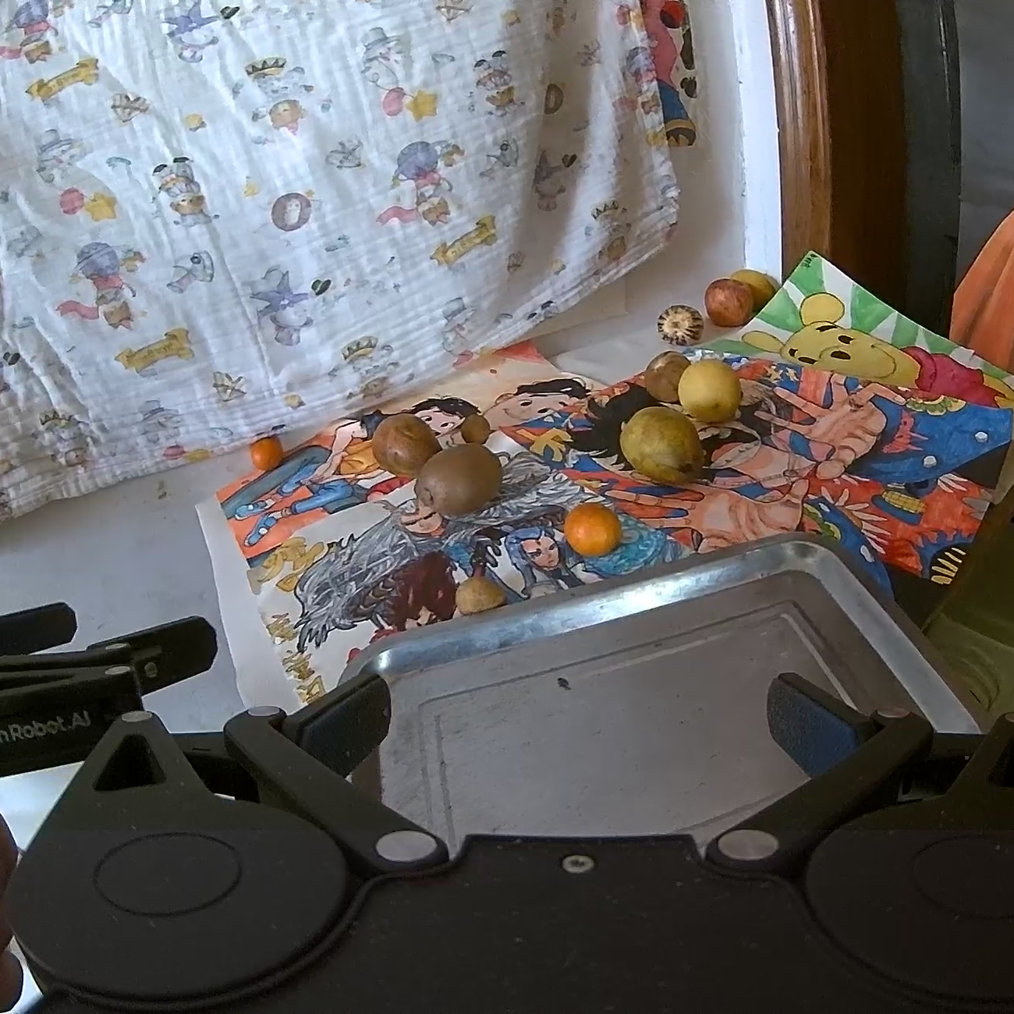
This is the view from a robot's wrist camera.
<question>If the image is cropped to the columns between its right edge and the brown oval fruit at (405, 445)'s center, is the striped nut at (679, 322)'s center inside the crop?</question>
<answer>Yes.</answer>
<question>Looking through the back of a transparency of this image, is the small tan fruit at (480, 597) on the right or left of the apple?</question>
<answer>Right.</answer>
<question>To get the small tan fruit at (480, 597) sliding away from the apple, which side of it do I hit, right or left, camera view?</question>
<answer>Right.</answer>
<question>Turn the picture upside down. Is the small orange at (266, 451) now to the left or right of the striped nut at (679, 322)?</question>
<answer>Right.</answer>
<question>If you cut out the brown kiwi and the green pear and pasted them in a row keeping their left-to-right order, which would be leftmost, the green pear or the brown kiwi?</question>
<answer>The brown kiwi.</answer>
<question>If the wrist turned the camera toward the green pear, would it be turning right or left?</question>
<answer>Right.</answer>
